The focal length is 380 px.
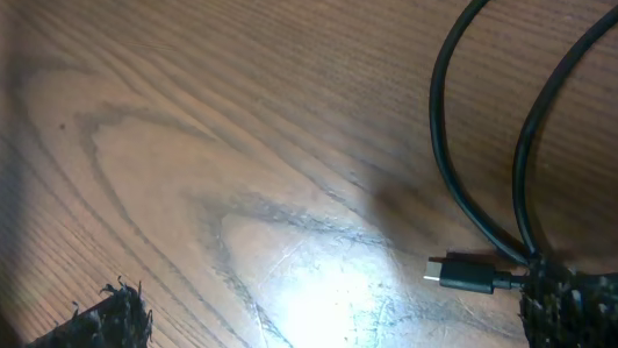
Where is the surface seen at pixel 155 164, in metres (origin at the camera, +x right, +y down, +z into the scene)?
(-0.089, -0.005, 0.221)

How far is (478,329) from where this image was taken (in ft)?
0.495

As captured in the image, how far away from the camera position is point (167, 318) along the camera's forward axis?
213 millimetres

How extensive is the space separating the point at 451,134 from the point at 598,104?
0.054 m

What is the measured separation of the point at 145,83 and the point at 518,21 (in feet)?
0.652

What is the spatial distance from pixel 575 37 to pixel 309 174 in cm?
12.3

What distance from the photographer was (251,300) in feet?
0.632

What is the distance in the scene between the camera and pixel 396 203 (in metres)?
0.166

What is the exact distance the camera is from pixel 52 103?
25.9 centimetres

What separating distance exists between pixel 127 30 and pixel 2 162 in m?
0.141

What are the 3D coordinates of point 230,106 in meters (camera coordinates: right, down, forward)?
(-0.042, -0.036, 0.203)

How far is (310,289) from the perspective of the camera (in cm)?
18.0

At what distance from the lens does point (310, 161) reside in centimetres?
18.3

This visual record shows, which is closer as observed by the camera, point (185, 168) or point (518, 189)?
point (518, 189)

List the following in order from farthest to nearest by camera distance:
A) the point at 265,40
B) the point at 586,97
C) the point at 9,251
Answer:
1. the point at 9,251
2. the point at 265,40
3. the point at 586,97

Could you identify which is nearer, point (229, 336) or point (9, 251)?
point (229, 336)

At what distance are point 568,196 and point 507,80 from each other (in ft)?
0.168

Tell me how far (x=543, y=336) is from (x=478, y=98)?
4.09 inches

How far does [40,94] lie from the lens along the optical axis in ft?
0.868

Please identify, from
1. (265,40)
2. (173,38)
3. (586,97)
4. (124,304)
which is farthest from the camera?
(173,38)

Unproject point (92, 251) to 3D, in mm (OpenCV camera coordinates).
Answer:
(-135, 49, 238)

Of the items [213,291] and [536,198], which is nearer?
[536,198]

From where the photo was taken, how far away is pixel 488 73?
15.3 centimetres
